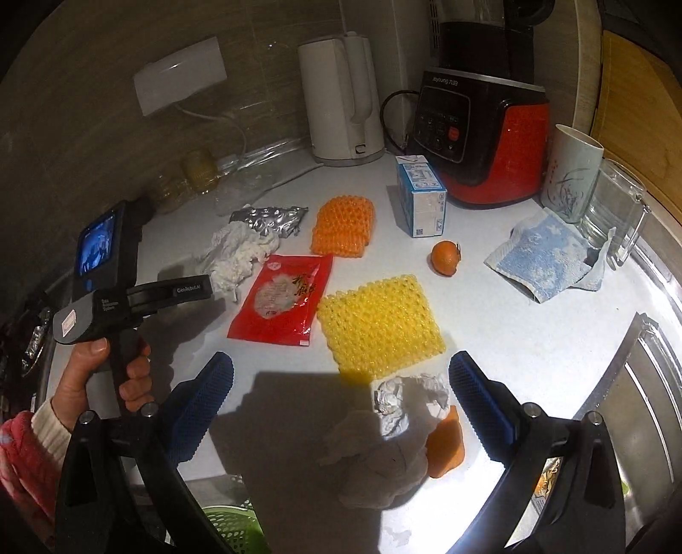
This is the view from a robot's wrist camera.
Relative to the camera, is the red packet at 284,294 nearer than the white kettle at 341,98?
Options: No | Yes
Yes
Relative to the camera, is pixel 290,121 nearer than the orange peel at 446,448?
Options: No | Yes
No
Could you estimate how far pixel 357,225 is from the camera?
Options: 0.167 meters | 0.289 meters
0.289 meters
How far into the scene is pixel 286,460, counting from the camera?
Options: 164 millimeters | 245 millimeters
164 millimeters
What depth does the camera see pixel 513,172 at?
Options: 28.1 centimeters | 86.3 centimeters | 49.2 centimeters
28.1 centimeters
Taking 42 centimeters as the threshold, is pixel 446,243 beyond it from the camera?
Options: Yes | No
No
